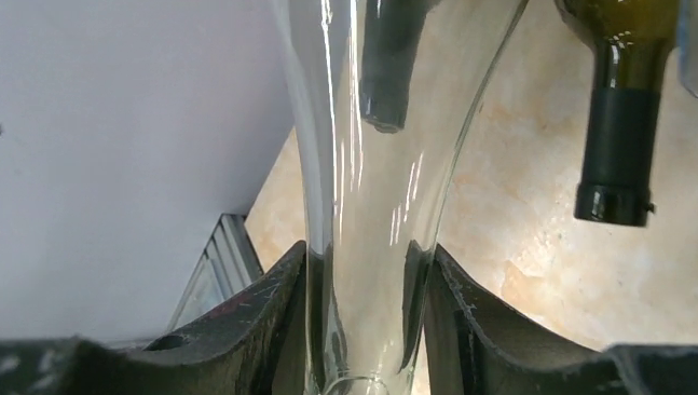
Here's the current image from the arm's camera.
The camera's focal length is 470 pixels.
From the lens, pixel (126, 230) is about 0.618 m away.
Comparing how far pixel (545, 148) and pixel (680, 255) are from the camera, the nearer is pixel (680, 255).
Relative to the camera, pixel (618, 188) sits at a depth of 0.182 m.
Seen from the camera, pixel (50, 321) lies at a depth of 0.666 m.
